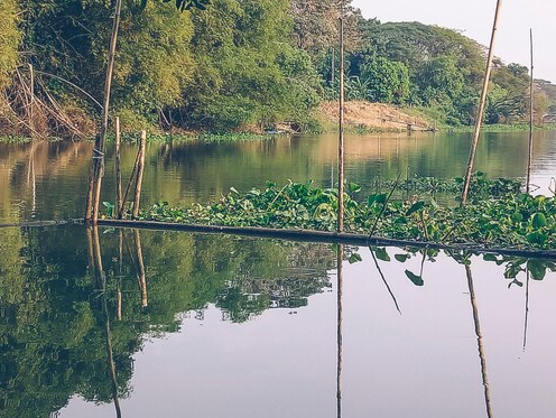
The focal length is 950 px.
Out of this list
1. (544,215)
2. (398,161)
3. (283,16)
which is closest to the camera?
(544,215)

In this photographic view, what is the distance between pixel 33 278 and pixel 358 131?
167 ft

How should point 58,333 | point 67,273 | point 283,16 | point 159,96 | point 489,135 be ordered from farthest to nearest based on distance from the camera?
1. point 489,135
2. point 283,16
3. point 159,96
4. point 67,273
5. point 58,333

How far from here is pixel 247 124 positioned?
153 feet

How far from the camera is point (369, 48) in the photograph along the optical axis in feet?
229

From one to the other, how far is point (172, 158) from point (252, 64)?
62.4 feet

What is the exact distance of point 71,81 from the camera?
1410 inches

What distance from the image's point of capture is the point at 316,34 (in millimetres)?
62179

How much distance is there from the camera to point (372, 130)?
60.8m

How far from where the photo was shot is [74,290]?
8201 millimetres

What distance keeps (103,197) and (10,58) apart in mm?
16165

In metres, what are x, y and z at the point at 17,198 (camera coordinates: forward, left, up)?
(15.50, 4.24, 0.16)

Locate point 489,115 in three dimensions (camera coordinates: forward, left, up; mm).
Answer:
(76778, -17118, 7537)

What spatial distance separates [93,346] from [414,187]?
1337 cm

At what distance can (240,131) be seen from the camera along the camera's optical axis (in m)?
46.0

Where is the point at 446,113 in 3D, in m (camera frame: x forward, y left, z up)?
(74.39, -13.23, 7.47)

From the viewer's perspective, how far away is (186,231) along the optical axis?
11794 mm

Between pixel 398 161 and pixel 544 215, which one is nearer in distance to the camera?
pixel 544 215

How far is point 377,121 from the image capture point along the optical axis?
209 ft

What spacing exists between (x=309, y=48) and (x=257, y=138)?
66.7 ft

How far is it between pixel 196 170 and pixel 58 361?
16.6 metres

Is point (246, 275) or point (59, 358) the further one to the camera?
point (246, 275)
